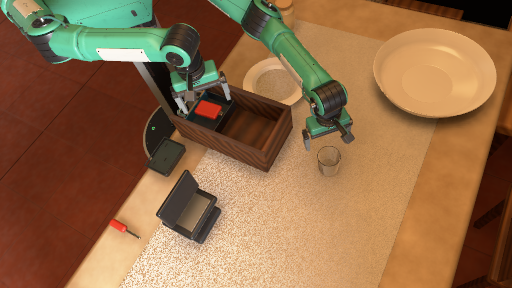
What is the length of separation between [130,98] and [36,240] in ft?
3.69

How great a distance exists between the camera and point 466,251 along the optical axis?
1.80 meters

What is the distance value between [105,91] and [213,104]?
1767 mm

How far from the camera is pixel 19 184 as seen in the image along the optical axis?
240.9 centimetres

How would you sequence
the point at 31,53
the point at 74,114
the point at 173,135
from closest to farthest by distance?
the point at 173,135 < the point at 74,114 < the point at 31,53

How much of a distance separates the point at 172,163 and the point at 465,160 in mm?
988

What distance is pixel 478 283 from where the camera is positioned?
58.17 inches

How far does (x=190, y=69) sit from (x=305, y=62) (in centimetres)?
30.2

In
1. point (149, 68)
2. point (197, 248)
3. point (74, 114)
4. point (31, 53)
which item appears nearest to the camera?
point (197, 248)

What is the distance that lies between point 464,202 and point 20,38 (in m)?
3.65

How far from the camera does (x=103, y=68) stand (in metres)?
2.84

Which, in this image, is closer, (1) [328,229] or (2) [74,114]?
(1) [328,229]

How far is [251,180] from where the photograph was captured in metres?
1.22

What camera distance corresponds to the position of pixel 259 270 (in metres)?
1.07

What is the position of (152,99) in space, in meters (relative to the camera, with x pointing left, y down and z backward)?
(0.763, -0.328, -2.608)

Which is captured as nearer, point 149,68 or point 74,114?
point 149,68

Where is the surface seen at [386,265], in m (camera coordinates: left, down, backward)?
(-0.381, 0.355, -1.033)

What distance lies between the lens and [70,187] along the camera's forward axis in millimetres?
2338

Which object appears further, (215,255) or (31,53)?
(31,53)

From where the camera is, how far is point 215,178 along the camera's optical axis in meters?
1.25

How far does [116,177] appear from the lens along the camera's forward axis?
232.4cm

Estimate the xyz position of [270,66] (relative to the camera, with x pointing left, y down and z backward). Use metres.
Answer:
(-0.059, -0.318, -1.451)

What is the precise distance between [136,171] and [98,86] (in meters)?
0.88
